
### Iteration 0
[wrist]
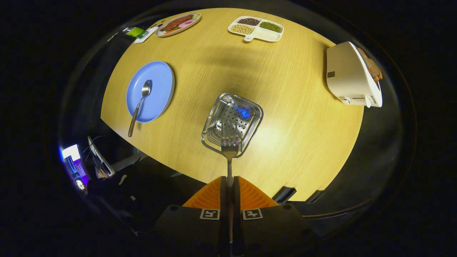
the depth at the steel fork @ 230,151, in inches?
Around 5.8 in
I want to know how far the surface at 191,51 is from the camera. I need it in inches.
Around 9.6 in
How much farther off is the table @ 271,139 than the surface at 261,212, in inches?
Around 7.8 in
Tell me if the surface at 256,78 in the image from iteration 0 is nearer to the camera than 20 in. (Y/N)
Y

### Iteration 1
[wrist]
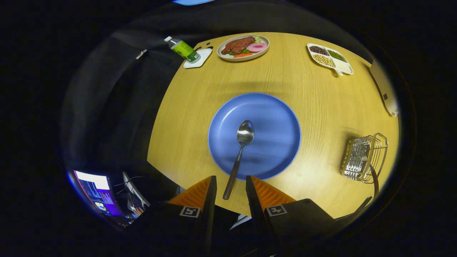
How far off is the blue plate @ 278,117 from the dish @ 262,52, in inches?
Around 10.4 in

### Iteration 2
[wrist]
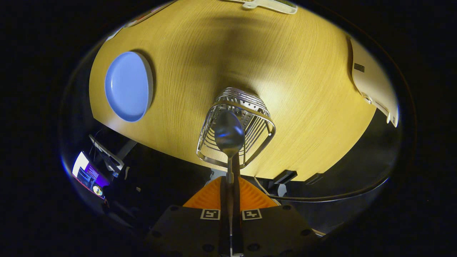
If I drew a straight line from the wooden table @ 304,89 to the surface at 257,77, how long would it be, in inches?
Around 3.3 in
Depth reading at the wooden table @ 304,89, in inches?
Around 6.4 in
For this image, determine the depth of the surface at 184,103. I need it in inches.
Around 8.3 in
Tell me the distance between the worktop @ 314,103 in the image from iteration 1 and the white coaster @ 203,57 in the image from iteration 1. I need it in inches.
Around 19.3 in
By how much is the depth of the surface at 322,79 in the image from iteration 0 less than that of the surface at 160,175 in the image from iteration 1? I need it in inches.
23.3 in
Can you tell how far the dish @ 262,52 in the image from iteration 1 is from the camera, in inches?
Around 10.9 in
